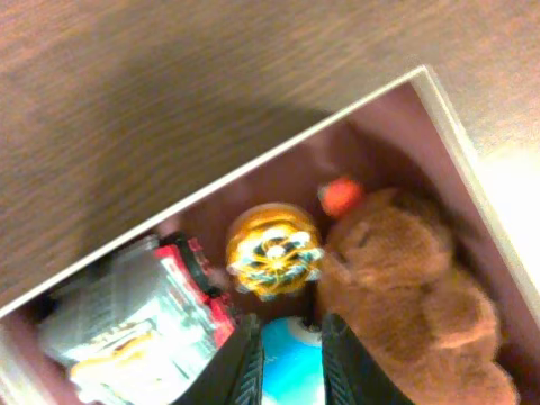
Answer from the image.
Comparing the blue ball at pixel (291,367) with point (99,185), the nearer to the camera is the blue ball at pixel (291,367).
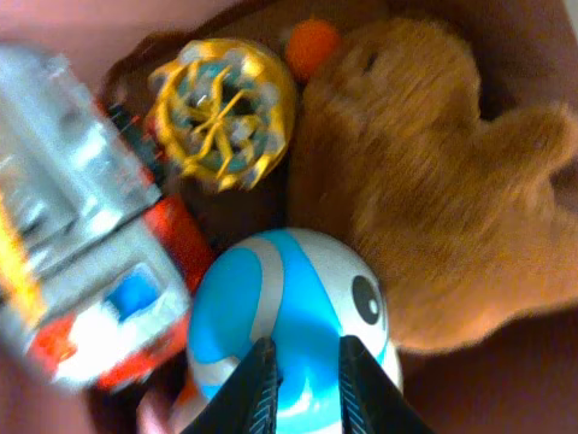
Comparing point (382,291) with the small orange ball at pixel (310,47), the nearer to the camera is point (382,291).
